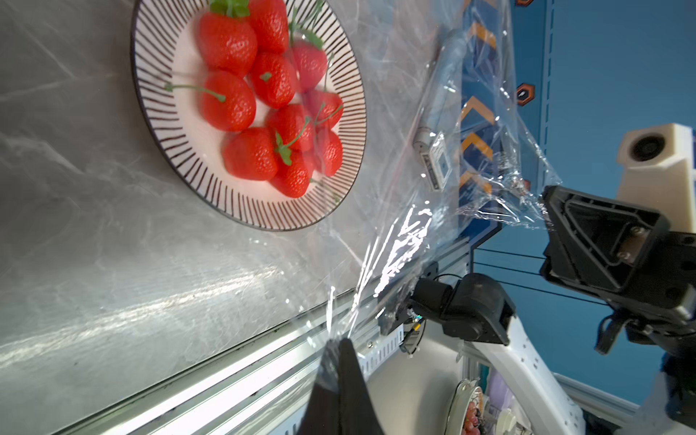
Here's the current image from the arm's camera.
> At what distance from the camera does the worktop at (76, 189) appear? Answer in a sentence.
Its depth is about 145 mm.
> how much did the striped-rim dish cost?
can't tell from a photo
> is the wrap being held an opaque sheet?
no, it's see-through
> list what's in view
strawberries, striped-rim plate, clear plastic film, grey table, robot arm, grippers, blue wall
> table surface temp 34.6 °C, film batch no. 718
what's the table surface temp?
The table surface is at 34.6 °C.
